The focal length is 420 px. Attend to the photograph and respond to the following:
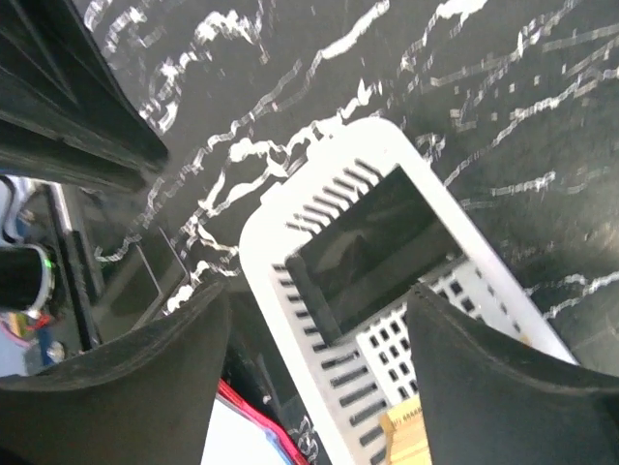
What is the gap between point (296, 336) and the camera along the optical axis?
0.678ft

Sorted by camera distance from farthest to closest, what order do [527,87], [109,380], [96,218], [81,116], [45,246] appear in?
1. [45,246]
2. [96,218]
3. [527,87]
4. [81,116]
5. [109,380]

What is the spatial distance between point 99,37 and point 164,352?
1.394 ft

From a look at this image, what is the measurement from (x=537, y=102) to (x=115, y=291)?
1.104ft

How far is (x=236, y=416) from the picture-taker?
249mm

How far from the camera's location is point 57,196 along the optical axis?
0.43 m

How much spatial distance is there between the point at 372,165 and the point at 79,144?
0.13 m

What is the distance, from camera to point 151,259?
33.6 cm

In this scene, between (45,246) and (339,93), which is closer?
(339,93)

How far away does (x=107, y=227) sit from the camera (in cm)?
37.4

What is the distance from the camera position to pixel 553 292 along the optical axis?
0.582 ft

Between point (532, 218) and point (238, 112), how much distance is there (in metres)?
0.20

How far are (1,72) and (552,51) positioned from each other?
0.21 meters

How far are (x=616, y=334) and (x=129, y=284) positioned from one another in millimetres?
330

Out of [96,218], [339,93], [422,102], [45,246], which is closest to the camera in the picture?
[422,102]

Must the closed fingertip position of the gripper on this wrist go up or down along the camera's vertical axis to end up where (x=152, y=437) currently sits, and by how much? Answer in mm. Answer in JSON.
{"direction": "down", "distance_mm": 19}

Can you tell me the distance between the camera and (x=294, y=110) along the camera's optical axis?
26.7cm

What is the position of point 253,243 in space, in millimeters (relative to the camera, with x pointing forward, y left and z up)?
(224, 29, -6)

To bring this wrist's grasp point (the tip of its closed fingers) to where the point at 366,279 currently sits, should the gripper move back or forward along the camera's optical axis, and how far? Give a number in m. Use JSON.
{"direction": "forward", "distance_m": 0.060}

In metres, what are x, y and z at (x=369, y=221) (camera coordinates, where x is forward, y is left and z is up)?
(0.212, -0.031, 0.006)

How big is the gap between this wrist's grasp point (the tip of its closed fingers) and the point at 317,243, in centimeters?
8.0

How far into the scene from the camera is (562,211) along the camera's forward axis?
0.585 feet

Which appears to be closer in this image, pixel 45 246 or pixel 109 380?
pixel 109 380

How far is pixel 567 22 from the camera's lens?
18.4 cm

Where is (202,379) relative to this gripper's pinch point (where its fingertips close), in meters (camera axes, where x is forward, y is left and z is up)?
(-0.036, 0.032, -0.019)

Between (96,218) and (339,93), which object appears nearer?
(339,93)

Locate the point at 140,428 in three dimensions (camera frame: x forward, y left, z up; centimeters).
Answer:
(7.6, 3.1, -3.6)
